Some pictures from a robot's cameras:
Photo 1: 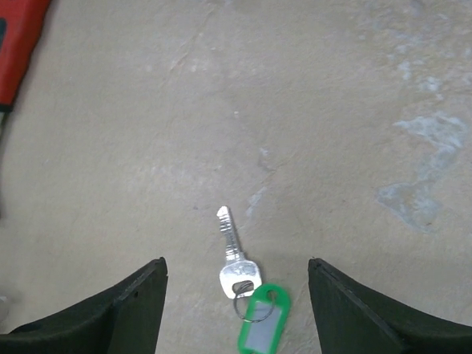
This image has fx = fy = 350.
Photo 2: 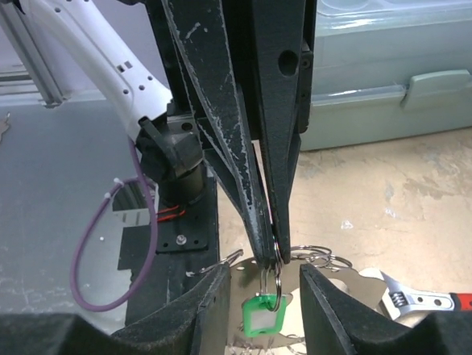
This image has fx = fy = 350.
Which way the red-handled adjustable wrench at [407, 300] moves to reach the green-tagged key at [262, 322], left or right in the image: left.
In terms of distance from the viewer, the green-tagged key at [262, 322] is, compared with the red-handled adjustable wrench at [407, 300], closer.
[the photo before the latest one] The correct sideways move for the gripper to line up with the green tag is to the right.
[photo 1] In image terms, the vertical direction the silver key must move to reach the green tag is down.
